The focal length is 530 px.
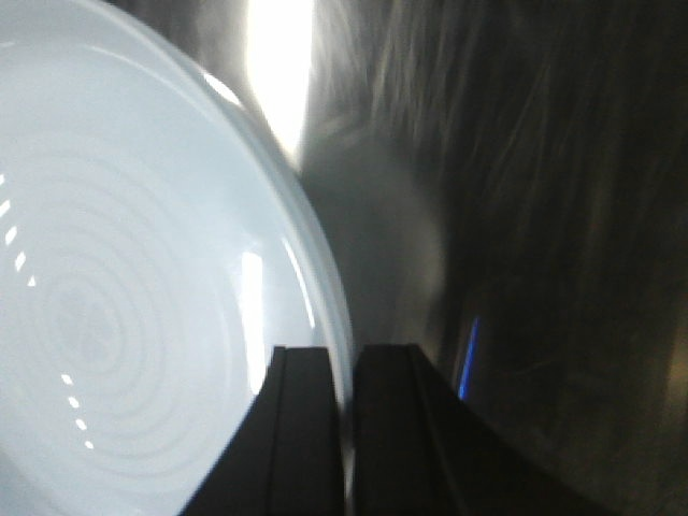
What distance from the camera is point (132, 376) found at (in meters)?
0.15

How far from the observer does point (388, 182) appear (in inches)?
6.60

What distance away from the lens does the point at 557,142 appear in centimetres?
15.1

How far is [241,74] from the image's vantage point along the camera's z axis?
18.4 cm

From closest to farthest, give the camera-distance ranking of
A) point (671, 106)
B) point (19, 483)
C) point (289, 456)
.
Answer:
point (289, 456)
point (671, 106)
point (19, 483)

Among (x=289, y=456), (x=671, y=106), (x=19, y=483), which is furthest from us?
(x=19, y=483)

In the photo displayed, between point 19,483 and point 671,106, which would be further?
point 19,483

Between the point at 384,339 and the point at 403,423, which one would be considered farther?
the point at 384,339

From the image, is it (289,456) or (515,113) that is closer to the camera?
(289,456)

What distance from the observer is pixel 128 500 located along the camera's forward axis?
0.509 ft

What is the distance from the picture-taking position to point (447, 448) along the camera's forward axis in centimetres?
7.8

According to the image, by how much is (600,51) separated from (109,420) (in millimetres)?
173

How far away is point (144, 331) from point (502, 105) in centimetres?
12.2

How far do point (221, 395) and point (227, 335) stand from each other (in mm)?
17

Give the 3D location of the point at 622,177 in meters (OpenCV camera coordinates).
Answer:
(0.075, -0.016, 0.145)

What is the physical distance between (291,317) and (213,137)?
0.160 feet

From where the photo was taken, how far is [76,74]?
0.13m

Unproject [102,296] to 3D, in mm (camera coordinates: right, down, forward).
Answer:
(-69, 17, 155)

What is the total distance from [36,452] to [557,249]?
0.17 metres

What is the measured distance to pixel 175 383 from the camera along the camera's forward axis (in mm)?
153

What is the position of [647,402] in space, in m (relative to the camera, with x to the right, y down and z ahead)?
(0.081, 0.044, 0.142)

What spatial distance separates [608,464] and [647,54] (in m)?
0.11

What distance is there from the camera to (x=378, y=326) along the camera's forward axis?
17.0 cm
